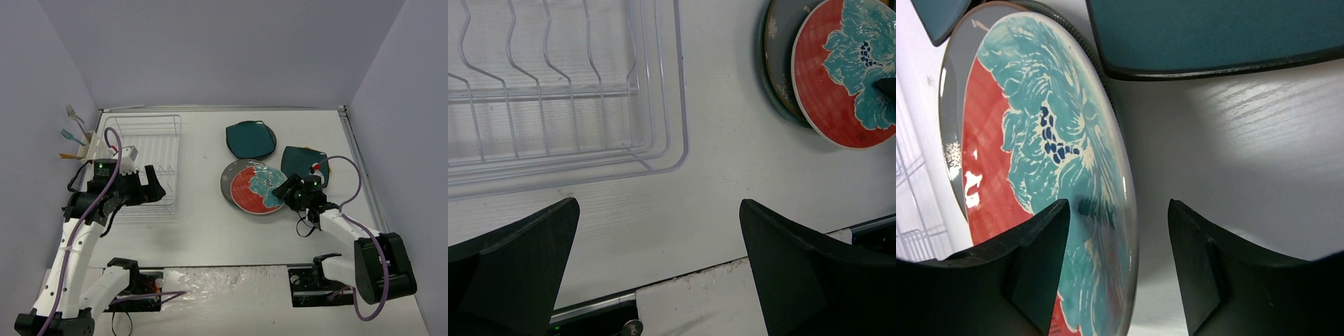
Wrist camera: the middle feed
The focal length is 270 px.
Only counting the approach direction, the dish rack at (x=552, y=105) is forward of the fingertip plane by 6.3 inches.
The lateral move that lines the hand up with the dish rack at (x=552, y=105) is 4.7 inches left.
